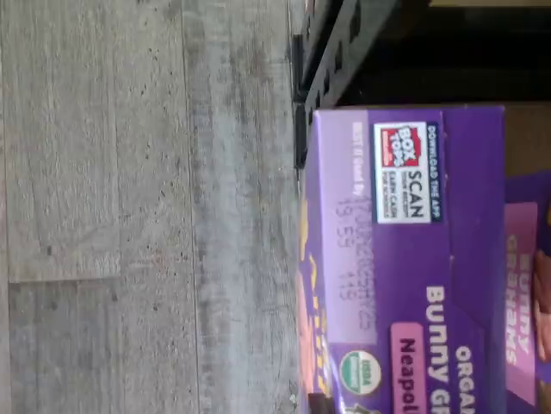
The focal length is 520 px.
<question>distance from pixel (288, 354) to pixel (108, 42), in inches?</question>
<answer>about 11.3 in</answer>
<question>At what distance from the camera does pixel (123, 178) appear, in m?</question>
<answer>about 0.412 m</answer>
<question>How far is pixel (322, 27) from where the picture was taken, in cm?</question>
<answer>about 28.0 cm</answer>
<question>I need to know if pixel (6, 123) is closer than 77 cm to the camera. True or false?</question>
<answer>true</answer>
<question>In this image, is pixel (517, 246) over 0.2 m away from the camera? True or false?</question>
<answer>true</answer>
